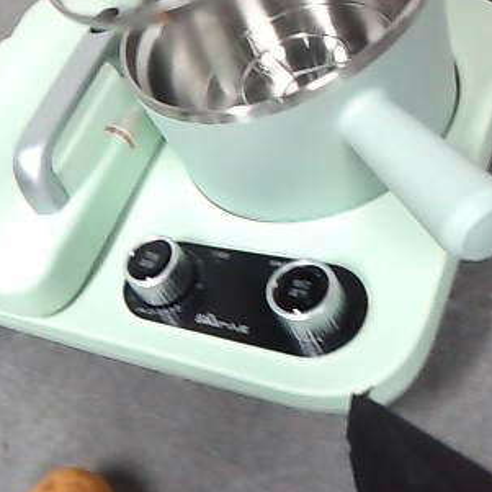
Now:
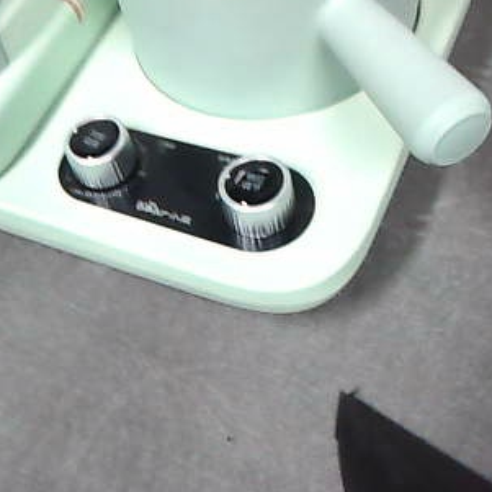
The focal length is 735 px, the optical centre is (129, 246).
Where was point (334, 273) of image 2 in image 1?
[397, 370]
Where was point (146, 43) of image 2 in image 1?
[192, 162]
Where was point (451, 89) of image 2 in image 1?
[471, 185]
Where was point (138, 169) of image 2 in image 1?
[195, 281]
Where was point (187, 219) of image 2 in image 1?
[244, 328]
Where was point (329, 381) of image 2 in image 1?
hidden
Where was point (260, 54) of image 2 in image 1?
[291, 165]
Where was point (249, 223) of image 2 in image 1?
[302, 329]
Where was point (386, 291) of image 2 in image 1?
[465, 379]
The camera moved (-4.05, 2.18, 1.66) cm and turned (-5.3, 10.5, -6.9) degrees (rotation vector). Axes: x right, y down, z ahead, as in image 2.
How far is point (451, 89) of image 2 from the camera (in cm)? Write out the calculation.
In image 1: (471, 185)
Lens distortion: small
Without the rotation = (471, 185) rotated by (5.3, -10.5, 6.9) degrees = (329, 154)
Parallax in x = 329 - 451 = -122 px
Pixels from centre = 329 - 129 = 200 px
Depth = (focal length * move right - pixels from centre * move ahead) / parallax = (735 * (-4.05) - 200 * 1.66) / (-122) = (-2976.75 - 332) / (-122) = -3308.75 / (-122) = 27.1 cm
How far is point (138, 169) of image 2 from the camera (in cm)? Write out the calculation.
In image 1: (195, 281)
Lens distortion: small
Without the rotation = (195, 281) rotated by (5.3, -10.5, 6.9) degrees = (60, 212)
Parallax in x = 60 - 138 = -78 px
Pixels from centre = 60 - 129 = -69 px
Depth = (focal length * move right - pixels from centre * move ahead) / parallax = (735 * (-4.05) - (-69) * 1.66) / (-78) = (-2976.75 - (-114.54)) / (-78) = -2862.21 / (-78) = 36.7 cm
